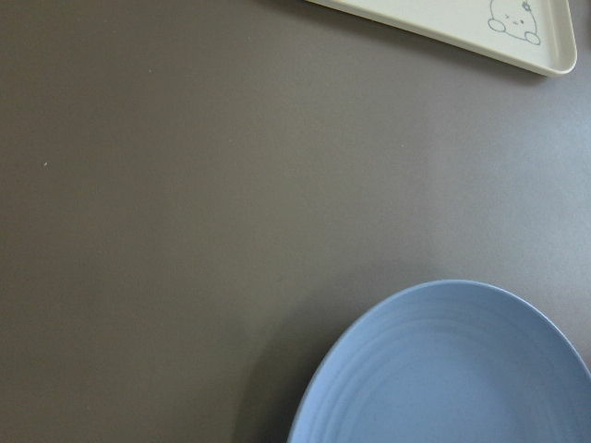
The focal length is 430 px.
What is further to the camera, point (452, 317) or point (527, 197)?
point (527, 197)

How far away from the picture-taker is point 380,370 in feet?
0.807

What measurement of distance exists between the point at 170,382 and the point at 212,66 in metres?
0.182

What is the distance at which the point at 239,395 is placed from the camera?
0.733 feet

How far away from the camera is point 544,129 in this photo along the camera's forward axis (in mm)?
359

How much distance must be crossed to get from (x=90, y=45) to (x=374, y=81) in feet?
0.602

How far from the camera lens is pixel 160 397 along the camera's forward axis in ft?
0.690

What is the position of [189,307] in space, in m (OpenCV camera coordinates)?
(-0.056, 0.044, 0.225)

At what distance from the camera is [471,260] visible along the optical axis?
0.299 m

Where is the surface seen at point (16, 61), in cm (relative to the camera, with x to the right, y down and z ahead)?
(-14.6, -8.5, 22.3)

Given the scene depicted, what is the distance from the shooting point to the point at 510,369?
0.280 meters

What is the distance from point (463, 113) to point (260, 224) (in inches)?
7.44

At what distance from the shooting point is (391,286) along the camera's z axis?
0.271m

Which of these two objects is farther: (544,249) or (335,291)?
(544,249)

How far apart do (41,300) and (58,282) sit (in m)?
0.011

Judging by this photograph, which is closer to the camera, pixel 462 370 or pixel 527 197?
pixel 462 370

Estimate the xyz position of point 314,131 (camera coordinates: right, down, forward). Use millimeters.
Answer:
(12, -60, 278)

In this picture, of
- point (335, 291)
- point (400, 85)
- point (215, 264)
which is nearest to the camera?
point (215, 264)

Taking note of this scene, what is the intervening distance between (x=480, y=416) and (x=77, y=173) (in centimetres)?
27.6

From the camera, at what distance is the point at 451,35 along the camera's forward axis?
0.329 meters

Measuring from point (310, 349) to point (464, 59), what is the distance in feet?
0.851

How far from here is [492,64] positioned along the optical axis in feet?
1.165

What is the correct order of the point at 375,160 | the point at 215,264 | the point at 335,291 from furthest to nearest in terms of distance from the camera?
the point at 375,160 → the point at 335,291 → the point at 215,264
